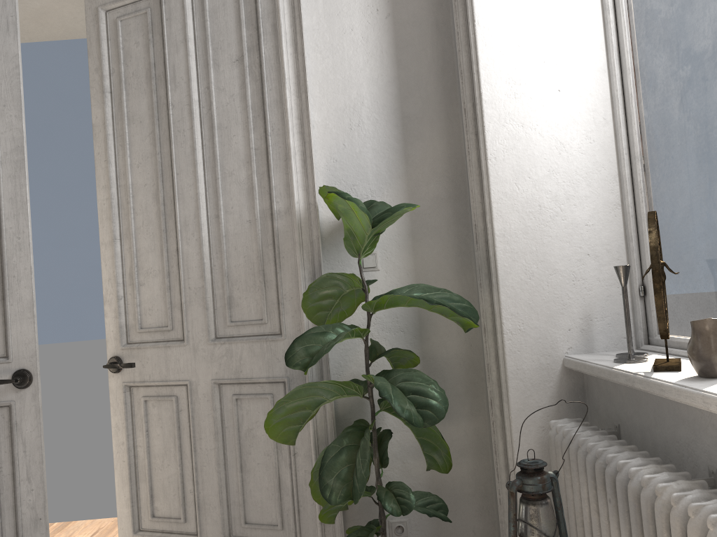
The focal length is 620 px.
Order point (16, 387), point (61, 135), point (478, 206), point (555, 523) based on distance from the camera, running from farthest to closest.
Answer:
point (61, 135) → point (16, 387) → point (478, 206) → point (555, 523)

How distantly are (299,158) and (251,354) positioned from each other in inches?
33.1

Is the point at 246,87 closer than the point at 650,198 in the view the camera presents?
No

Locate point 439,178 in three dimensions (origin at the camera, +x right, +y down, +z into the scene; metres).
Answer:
(0.33, -0.39, 2.54)

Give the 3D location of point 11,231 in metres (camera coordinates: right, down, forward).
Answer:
(-1.41, -0.17, 2.53)

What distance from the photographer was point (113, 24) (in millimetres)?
2932

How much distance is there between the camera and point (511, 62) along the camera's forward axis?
219 centimetres

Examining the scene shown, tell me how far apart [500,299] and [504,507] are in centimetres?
75

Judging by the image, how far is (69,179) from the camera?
3997 cm

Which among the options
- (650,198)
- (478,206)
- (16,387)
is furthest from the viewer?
(16,387)

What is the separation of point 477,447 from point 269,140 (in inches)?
59.7

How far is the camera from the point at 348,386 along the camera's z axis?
84.6 inches

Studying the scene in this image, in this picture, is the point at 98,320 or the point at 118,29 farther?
the point at 98,320

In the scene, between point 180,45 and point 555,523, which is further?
point 180,45

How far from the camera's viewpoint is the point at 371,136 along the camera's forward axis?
8.35 ft

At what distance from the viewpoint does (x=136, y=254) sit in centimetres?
287

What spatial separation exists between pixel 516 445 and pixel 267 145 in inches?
60.6

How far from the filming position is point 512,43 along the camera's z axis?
2197 mm

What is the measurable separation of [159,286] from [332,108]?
1119 mm

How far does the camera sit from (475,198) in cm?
227

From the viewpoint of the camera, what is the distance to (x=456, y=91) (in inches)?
101

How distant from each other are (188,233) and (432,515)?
1.55m

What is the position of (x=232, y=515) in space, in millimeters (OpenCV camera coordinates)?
(-537, 1035, 2655)
